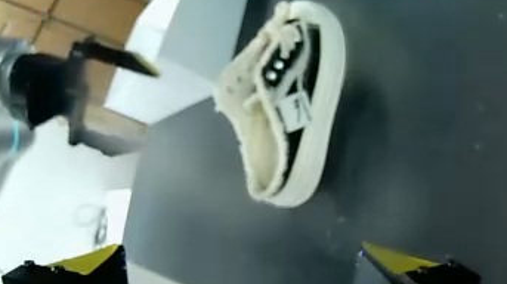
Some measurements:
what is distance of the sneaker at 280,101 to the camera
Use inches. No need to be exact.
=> Looking through the camera, the sneaker at 280,101 is about 12 inches away.
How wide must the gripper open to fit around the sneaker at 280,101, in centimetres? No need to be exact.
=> The breadth of the sneaker at 280,101 is about 14 centimetres.
